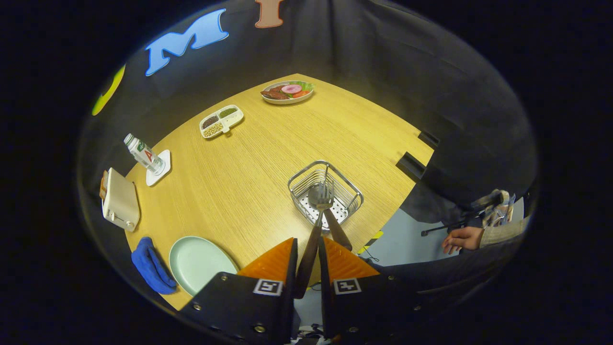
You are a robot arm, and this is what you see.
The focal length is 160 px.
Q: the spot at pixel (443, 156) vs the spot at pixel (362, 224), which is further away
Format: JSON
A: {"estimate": "spot at pixel (443, 156)"}
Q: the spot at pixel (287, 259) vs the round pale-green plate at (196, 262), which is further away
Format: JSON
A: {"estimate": "round pale-green plate at (196, 262)"}
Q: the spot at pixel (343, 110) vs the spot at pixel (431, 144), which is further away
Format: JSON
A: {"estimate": "spot at pixel (343, 110)"}
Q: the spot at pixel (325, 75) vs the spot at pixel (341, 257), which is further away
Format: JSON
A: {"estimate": "spot at pixel (325, 75)"}
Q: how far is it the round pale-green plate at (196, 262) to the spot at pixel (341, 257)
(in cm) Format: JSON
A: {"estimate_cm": 30}
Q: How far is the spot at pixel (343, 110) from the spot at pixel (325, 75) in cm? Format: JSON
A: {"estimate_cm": 54}
